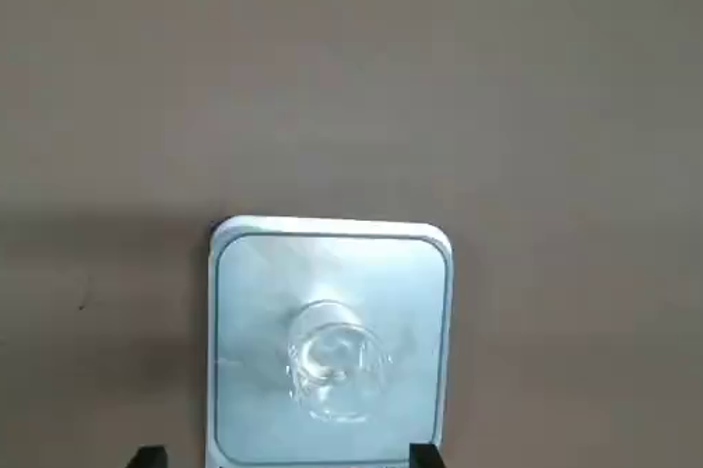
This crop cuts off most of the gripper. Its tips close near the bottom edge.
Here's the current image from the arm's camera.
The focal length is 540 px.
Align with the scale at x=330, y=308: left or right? right
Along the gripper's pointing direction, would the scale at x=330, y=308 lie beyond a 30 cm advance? No
